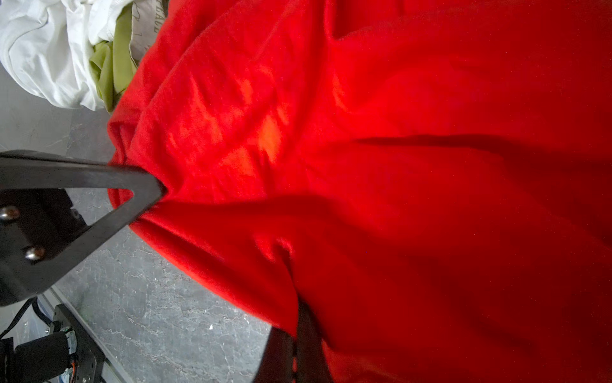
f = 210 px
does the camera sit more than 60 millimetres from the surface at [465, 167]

Yes.

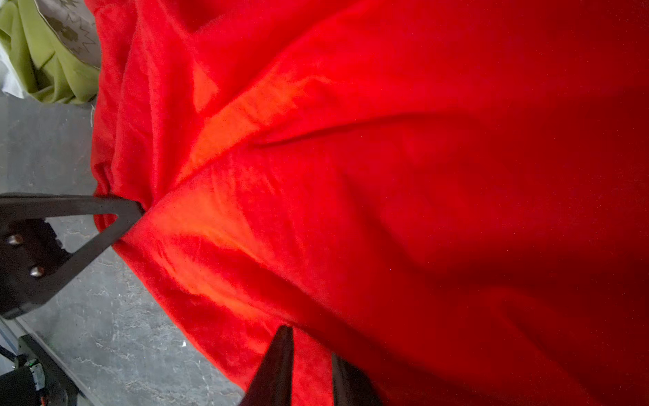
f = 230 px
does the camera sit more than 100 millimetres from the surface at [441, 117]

No.

